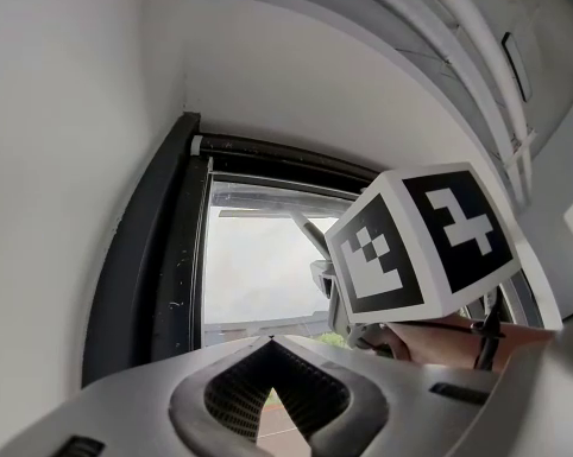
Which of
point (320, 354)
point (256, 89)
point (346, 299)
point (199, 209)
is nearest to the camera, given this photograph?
point (320, 354)

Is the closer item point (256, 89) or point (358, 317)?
point (358, 317)

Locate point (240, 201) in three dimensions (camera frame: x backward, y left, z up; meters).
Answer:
(-0.388, 0.100, 0.062)

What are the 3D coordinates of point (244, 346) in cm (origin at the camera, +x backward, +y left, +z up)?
(-8.2, 2.2, -6.3)

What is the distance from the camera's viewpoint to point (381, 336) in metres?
0.113

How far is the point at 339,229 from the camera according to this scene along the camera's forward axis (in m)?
0.112

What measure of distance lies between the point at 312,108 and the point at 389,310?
47.3 centimetres

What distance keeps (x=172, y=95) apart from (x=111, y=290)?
33.9cm

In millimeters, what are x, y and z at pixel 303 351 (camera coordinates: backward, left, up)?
(-77, -10, -61)

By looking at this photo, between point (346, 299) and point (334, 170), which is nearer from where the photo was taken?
point (346, 299)

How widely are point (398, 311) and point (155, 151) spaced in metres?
0.324

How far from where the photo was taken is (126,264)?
0.114 metres

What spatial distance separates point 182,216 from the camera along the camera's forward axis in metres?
0.201

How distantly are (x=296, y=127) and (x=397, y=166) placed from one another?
406 millimetres

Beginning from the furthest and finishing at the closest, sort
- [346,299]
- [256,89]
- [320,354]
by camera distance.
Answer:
[256,89]
[346,299]
[320,354]

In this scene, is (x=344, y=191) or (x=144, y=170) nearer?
(x=144, y=170)

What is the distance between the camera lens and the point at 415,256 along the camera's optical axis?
6.5 centimetres

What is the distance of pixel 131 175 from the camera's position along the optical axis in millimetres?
160

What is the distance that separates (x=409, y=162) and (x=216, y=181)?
65.3 cm

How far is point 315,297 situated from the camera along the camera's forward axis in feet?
1.073

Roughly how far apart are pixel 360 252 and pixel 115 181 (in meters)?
0.220

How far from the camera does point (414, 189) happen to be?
72mm

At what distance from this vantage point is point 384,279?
0.079 m
